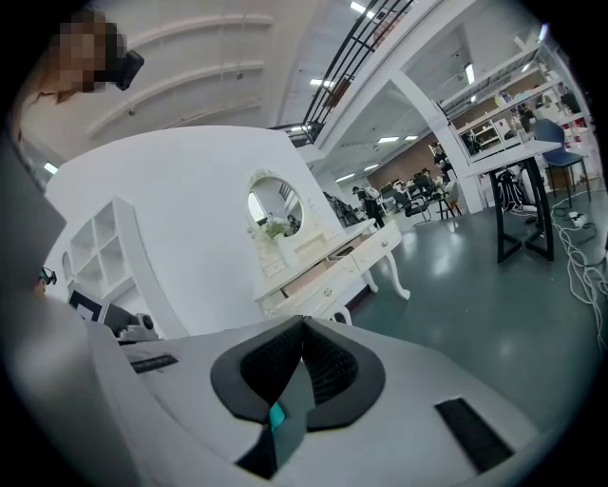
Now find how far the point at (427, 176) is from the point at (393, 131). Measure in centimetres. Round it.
About 177 cm.

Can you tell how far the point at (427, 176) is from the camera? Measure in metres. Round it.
Estimated at 3.47 m.

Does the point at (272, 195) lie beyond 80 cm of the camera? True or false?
true

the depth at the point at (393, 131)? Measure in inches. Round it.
Somewhere near 133 in.

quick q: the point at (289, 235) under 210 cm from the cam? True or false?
true

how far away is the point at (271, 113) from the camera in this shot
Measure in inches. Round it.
Roughly 139 in.

